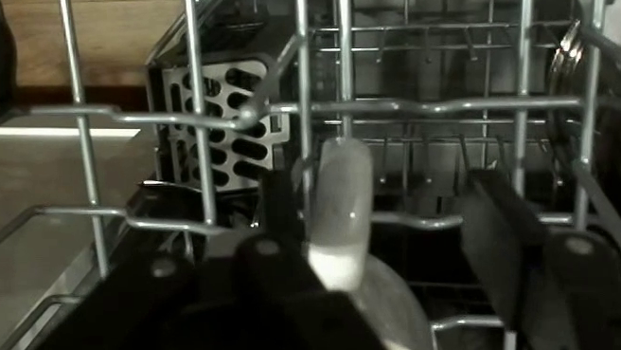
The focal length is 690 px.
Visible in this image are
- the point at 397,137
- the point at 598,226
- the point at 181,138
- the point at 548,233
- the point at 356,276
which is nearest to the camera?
the point at 548,233

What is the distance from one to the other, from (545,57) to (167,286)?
562 millimetres

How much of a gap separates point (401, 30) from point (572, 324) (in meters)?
0.561

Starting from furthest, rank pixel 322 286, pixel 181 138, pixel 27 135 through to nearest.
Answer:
1. pixel 27 135
2. pixel 181 138
3. pixel 322 286

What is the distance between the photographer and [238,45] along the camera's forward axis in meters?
0.477

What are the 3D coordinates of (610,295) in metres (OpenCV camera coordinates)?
(0.045, 0.018, 0.110)

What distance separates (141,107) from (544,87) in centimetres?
52.1

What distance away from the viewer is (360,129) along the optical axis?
653mm

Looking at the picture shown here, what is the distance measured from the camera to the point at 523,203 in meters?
0.152

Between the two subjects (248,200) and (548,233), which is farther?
(248,200)

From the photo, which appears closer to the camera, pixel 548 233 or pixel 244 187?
pixel 548 233

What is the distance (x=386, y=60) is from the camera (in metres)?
0.661

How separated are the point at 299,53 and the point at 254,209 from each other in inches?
10.55

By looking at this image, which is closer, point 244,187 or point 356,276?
point 356,276

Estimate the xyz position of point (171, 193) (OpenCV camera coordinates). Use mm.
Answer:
(-93, 13, 461)

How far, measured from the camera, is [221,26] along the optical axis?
525 mm

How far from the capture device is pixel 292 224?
0.141 metres

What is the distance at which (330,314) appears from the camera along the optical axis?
10.1 centimetres

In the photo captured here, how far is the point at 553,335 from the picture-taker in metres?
0.125

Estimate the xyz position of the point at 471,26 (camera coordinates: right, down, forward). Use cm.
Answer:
(13.5, -12.6, 59.4)

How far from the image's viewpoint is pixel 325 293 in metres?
0.107

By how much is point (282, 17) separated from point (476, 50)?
17.7cm

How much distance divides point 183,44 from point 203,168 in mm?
244
